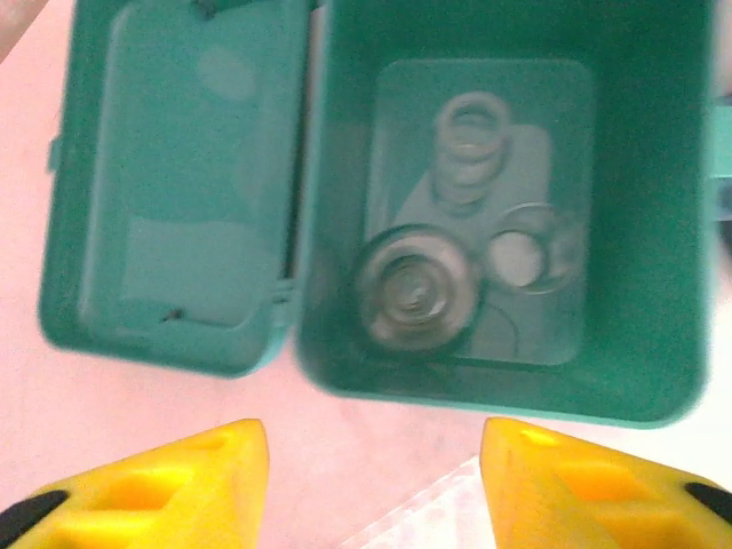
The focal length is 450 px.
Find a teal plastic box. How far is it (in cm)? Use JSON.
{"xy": [652, 229], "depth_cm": 20.4}
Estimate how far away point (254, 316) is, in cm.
21.5
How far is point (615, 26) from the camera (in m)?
0.218
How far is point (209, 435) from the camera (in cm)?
8.3
